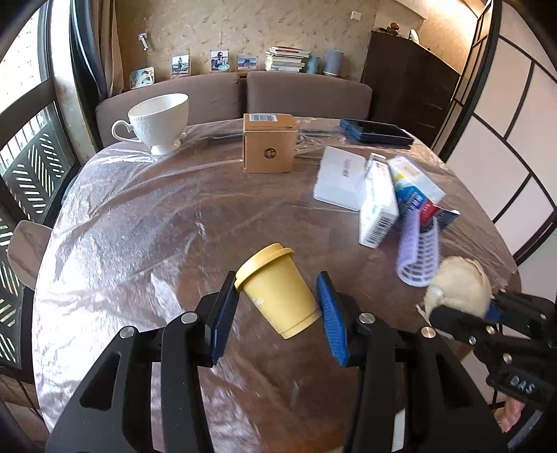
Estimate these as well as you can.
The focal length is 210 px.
How far does pixel column 204, row 354 lie from the point of view of this shot, in centimeters?
=> about 6.3 cm
Pixel column 138, row 248 and pixel column 169, row 207: which of them is farther from the lens?
=> pixel column 169, row 207
Need the closer of pixel column 341, row 102 and pixel column 196, row 163 to the camera.
=> pixel column 196, row 163
Where along the depth axis is pixel column 232, row 238, counting from the camera, in centimeters?
=> about 18.0 cm
